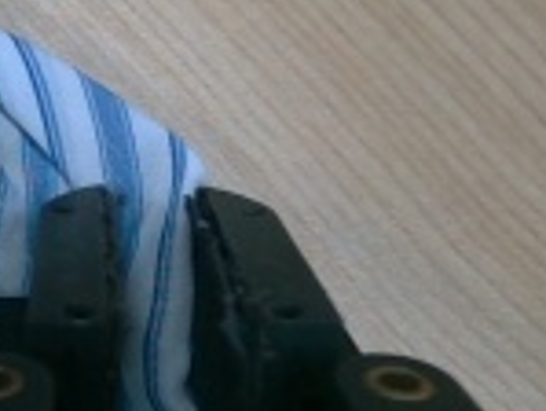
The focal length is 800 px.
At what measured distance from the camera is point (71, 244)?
0.079 meters

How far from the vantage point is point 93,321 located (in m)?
0.069

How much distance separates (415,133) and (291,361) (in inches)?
2.39

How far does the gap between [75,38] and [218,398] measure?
64 mm

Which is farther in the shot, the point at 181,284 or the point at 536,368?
the point at 536,368

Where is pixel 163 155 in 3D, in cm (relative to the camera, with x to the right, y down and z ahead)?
(-1.2, -0.6, 9.0)

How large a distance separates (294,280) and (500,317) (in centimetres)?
5.0

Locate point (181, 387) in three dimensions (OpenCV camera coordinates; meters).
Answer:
(-0.010, 0.020, 0.089)

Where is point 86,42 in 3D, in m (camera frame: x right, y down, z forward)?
(-0.028, -0.025, 0.119)

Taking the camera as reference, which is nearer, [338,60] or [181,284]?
[181,284]

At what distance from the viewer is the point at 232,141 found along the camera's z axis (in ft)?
0.390

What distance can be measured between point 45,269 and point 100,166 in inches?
0.72

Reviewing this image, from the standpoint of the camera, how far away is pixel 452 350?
0.385 ft

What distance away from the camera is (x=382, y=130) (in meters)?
0.123

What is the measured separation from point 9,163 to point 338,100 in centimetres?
5.3

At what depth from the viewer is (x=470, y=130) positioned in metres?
0.125

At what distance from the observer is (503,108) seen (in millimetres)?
127

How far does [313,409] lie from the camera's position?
72 mm

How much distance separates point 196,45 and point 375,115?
0.028m

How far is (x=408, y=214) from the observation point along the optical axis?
121 millimetres
